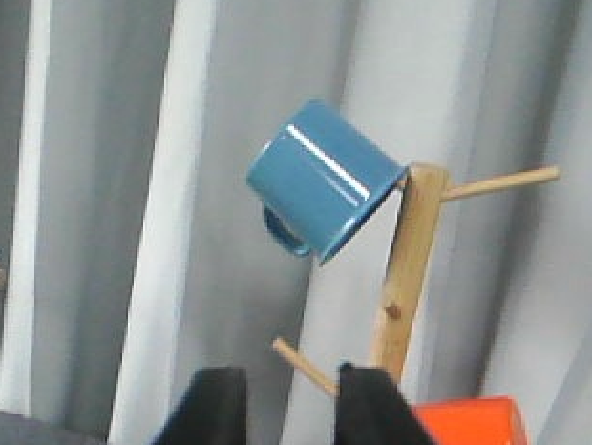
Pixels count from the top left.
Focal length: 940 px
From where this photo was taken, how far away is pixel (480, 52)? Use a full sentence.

The range from the camera to pixel (480, 52) is 23.5 inches.

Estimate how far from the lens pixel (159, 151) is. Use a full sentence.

From where the picture was taken, pixel (159, 151) is about 26.2 inches away.

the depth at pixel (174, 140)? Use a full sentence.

The distance from the camera to pixel (174, 140) is 25.7 inches.

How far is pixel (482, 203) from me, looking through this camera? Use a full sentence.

Pixel (482, 203) sits 25.2 inches from the camera.

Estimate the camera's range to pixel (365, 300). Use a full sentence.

In this image, the depth of pixel (365, 300) is roughly 25.7 inches.

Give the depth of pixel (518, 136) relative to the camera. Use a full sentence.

From the look of it, pixel (518, 136) is 24.8 inches from the camera.

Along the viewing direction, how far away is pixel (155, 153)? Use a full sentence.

Looking through the camera, pixel (155, 153) is about 26.3 inches away.

